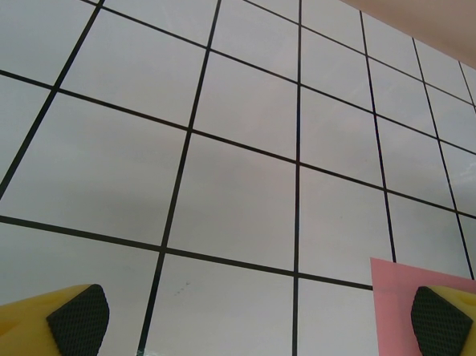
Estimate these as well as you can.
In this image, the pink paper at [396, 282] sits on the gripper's right.
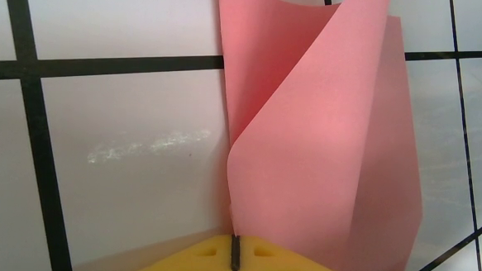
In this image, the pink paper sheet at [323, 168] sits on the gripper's right.
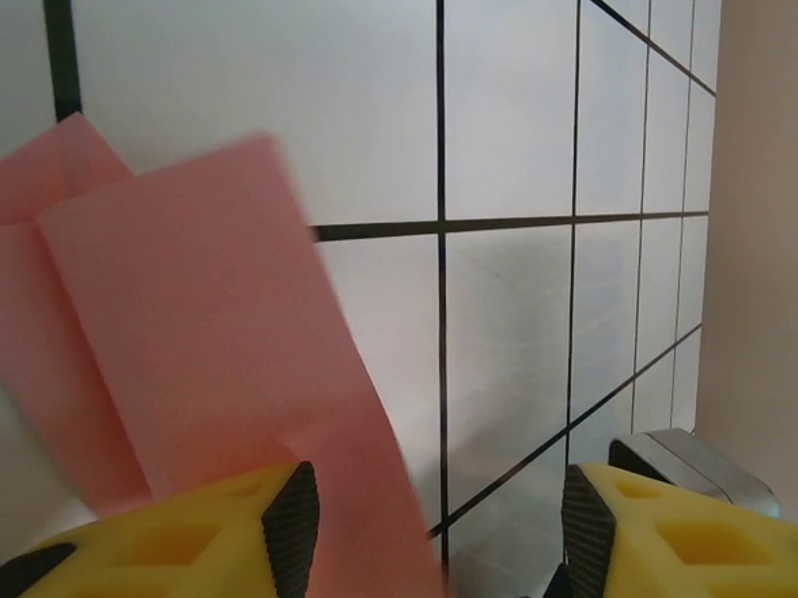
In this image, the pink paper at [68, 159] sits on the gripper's left.
